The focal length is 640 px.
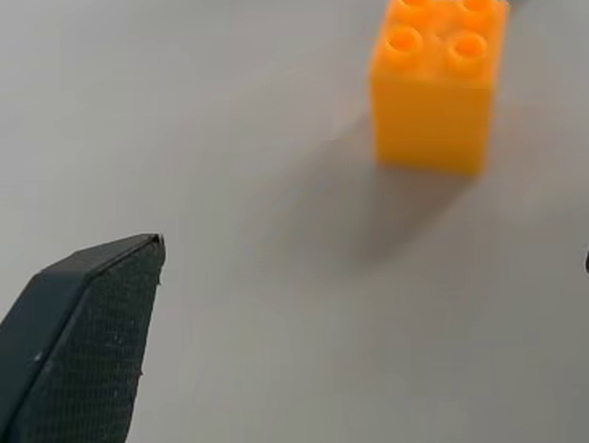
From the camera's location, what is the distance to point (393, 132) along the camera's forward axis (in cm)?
18.3

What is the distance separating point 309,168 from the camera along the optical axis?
0.650 feet

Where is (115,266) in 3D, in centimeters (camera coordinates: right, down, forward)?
(-2.3, 0.6, 8.3)

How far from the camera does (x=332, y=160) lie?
0.20 metres

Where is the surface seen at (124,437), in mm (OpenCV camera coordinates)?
(-23, 29, 86)

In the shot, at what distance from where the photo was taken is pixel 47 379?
2.50 inches

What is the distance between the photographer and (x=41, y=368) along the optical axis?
0.208 feet

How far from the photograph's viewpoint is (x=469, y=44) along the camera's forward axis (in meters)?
0.16

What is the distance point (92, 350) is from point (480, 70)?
125 millimetres

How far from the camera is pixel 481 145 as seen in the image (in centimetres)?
17.7

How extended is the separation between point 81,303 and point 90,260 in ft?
0.04

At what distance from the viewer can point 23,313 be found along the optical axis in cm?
7.1

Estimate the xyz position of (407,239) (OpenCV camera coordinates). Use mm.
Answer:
(32, 5, 178)

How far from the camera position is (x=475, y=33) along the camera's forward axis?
0.555 ft
